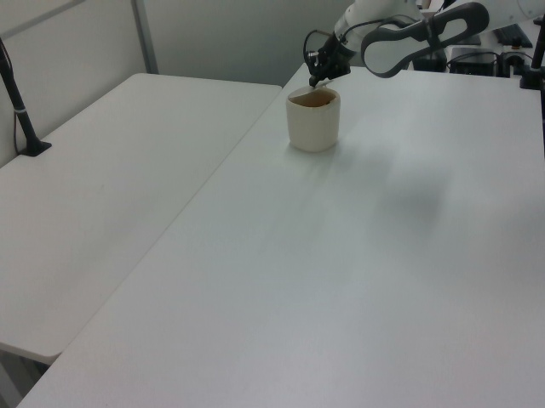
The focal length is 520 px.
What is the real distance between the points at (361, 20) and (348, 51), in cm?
9.3
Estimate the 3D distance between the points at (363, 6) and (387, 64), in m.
0.149
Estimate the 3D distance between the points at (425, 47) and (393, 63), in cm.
6.9
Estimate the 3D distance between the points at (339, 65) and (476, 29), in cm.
38.7
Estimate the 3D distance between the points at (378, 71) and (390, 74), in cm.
2.5
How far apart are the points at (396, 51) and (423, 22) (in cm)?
7.3
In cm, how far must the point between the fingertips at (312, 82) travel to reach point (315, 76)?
3.5
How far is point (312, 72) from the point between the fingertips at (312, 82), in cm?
5.8
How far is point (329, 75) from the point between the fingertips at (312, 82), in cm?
5.8
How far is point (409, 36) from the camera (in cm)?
99.7
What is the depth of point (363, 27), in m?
1.125
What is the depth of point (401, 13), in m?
1.078
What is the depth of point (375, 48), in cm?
103.7
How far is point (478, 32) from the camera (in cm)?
94.9
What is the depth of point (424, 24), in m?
0.974
